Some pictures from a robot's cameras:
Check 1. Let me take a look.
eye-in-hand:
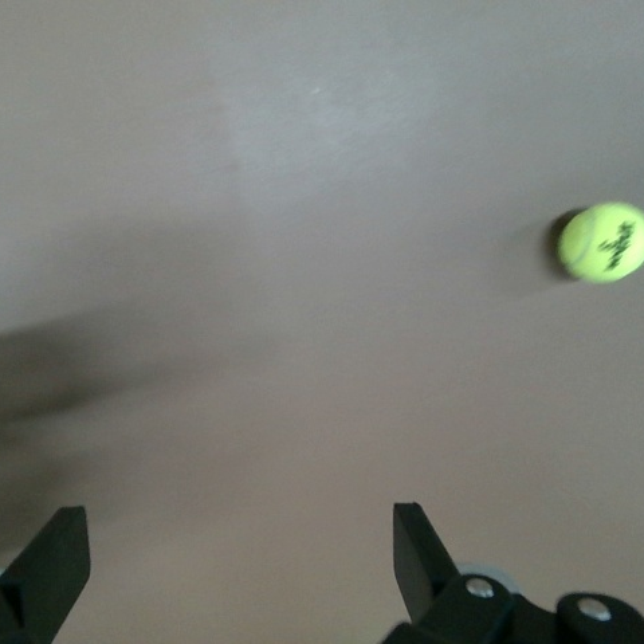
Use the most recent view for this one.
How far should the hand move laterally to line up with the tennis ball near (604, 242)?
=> right by 29.1 cm
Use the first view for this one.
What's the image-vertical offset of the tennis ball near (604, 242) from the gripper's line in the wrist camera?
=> up by 9.7 cm
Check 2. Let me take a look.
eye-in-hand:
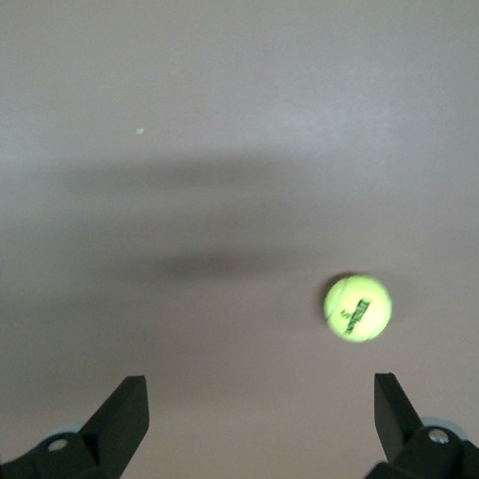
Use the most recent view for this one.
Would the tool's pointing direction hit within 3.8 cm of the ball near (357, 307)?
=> no
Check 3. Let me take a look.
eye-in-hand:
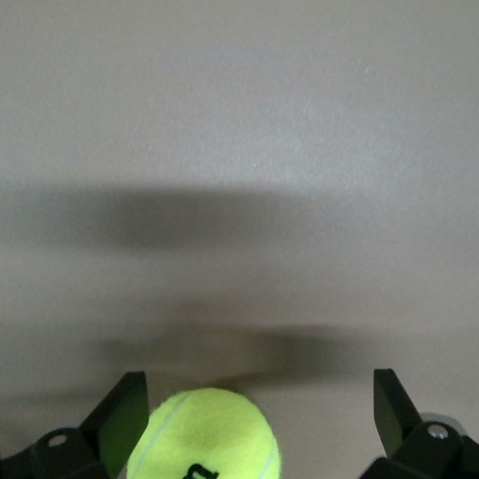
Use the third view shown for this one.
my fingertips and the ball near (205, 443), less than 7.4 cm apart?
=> yes
